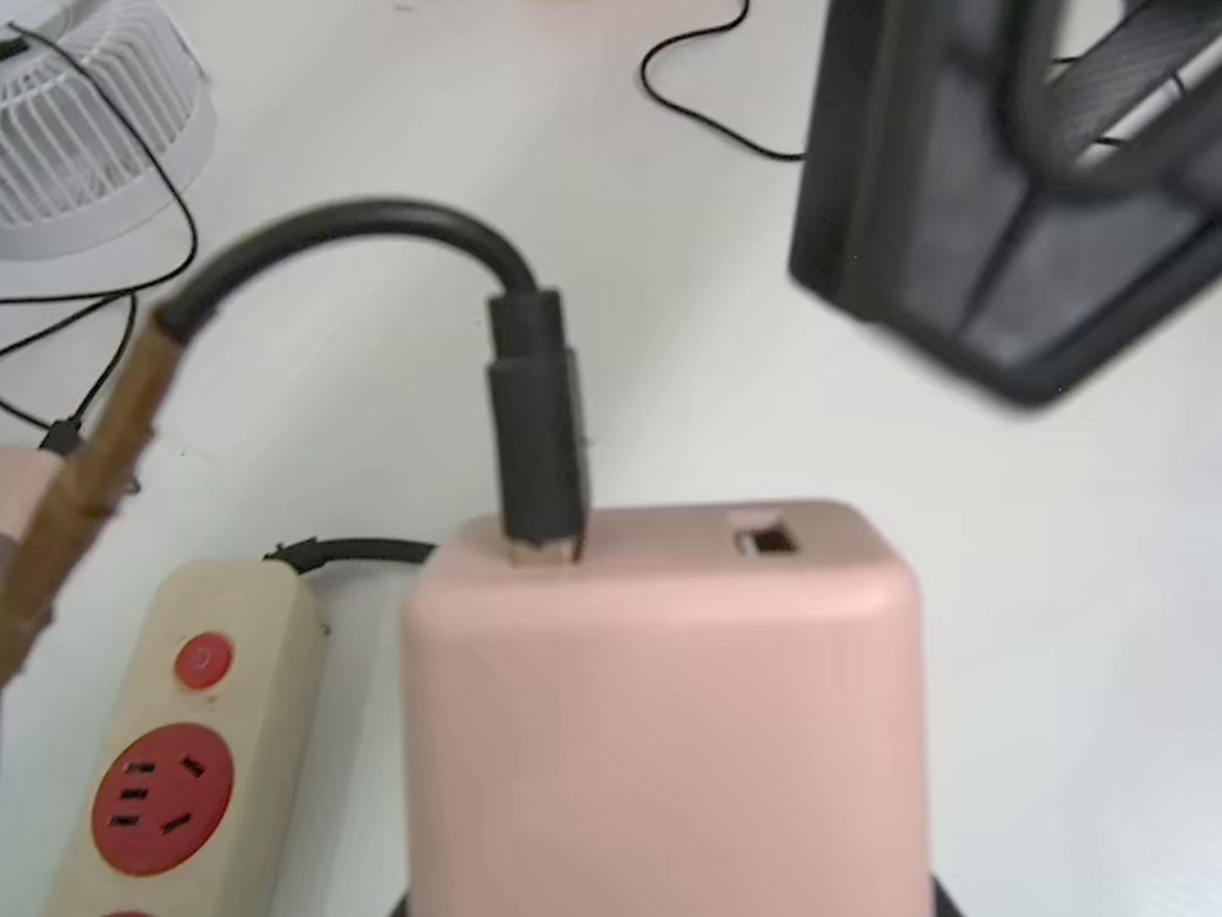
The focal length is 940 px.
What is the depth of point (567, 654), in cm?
7.2
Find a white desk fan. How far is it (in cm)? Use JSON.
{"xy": [6, 144], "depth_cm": 37.9}
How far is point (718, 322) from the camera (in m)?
0.361
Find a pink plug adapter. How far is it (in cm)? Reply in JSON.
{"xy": [668, 699], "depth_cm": 7.2}
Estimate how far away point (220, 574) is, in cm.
28.9
